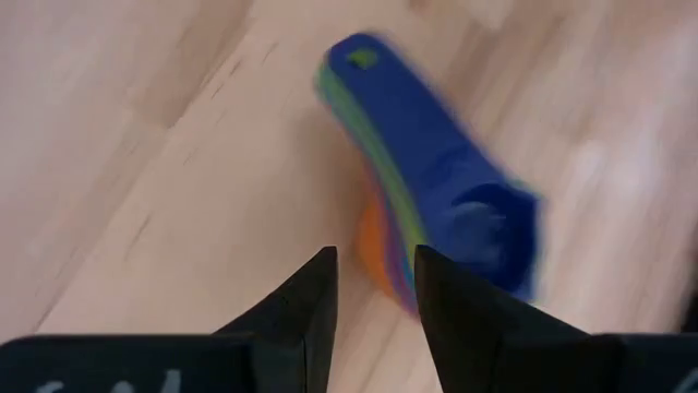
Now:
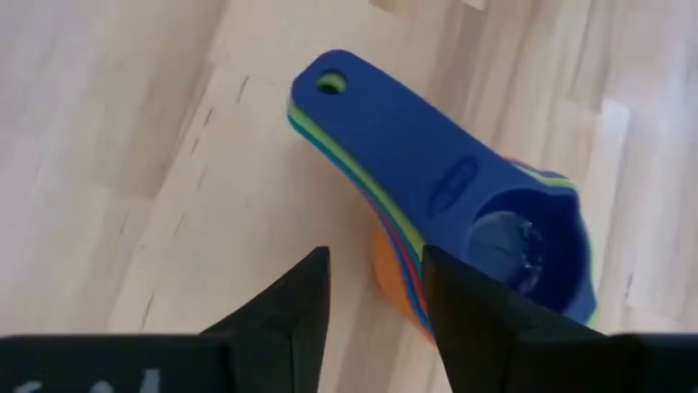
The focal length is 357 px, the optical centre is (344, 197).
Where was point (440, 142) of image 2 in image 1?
[438, 131]
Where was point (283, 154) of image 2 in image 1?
[295, 117]
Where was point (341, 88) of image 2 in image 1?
[365, 67]
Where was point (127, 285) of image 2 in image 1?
[129, 201]
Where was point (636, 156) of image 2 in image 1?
[599, 194]
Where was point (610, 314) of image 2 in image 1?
hidden
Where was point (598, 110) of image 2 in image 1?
[577, 144]
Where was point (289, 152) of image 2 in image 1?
[298, 119]
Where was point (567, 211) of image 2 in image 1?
[527, 213]
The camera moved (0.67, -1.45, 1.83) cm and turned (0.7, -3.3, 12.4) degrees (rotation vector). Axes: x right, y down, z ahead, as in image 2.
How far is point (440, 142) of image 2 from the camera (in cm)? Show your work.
In image 1: (438, 131)
Lens distortion: small
Without the rotation = (438, 131) rotated by (-0.7, 3.3, -12.4) degrees = (444, 113)
Shift in y = 113 - 142 = -29 px
Pixels from centre = 113 - 197 = -84 px
Depth = (focal length · move down - pixels from centre · move ahead) / shift = (357 · (-1.45) - (-84) · 1.83) / (-29) = (-517.65 - (-153.72)) / (-29) = -363.93 / (-29) = 12.5 cm
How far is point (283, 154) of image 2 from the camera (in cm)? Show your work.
In image 1: (295, 117)
Lens distortion: small
Without the rotation = (295, 117) rotated by (-0.7, 3.3, -12.4) degrees = (300, 132)
Shift in y = 132 - 154 = -22 px
Pixels from centre = 132 - 197 = -65 px
Depth = (focal length · move down - pixels from centre · move ahead) / shift = (357 · (-1.45) - (-65) · 1.83) / (-22) = (-517.65 - (-118.95)) / (-22) = -398.7 / (-22) = 18.1 cm
